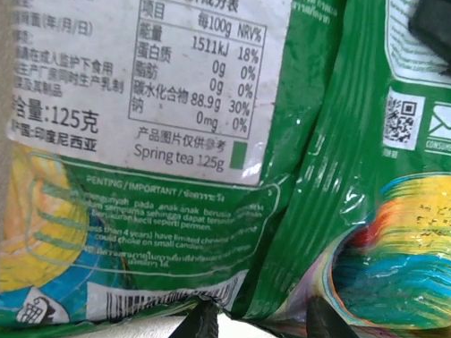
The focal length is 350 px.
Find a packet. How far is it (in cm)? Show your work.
Position in the image: (160, 125)
Endpoints: (14, 153), (294, 184)
Apparent size = √((294 - 14)² + (184 - 153)²) = 282 px
Real size ≈ 5.5 cm
Distance from the camera = focal length × real size / apparent size = 350 × 5.5 / 282 = 6.8 cm
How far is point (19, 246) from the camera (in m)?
0.069
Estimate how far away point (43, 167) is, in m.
0.065
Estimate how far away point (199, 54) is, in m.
0.064
